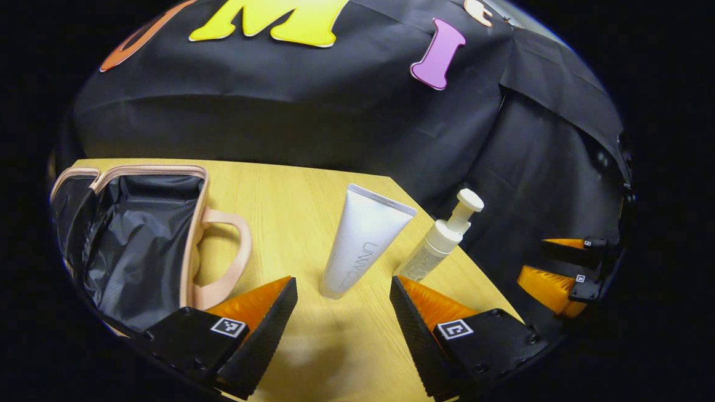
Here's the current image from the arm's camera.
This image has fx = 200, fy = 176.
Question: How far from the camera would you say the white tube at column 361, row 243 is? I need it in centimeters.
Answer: about 15.1 centimeters

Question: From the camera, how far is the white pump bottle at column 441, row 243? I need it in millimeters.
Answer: about 218 millimeters

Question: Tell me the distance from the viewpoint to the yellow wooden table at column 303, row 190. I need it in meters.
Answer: about 0.394 meters

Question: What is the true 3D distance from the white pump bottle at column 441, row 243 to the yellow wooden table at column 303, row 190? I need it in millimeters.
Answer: about 290 millimeters

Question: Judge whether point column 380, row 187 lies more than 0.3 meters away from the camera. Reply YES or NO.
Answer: YES

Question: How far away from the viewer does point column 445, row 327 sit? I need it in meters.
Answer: about 0.063 meters

